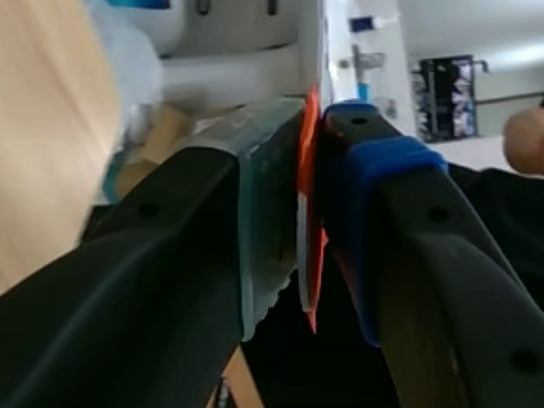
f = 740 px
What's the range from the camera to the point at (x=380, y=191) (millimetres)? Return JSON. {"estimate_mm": 96}
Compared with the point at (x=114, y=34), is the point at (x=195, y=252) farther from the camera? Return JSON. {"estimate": false}
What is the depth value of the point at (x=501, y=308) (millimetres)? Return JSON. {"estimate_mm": 71}
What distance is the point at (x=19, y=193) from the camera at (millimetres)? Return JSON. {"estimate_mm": 489}
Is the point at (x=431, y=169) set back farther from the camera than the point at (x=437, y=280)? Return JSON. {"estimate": true}
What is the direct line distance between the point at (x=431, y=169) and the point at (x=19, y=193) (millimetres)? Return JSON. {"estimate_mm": 428}
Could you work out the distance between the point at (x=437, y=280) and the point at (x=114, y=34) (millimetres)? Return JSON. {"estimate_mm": 2287}
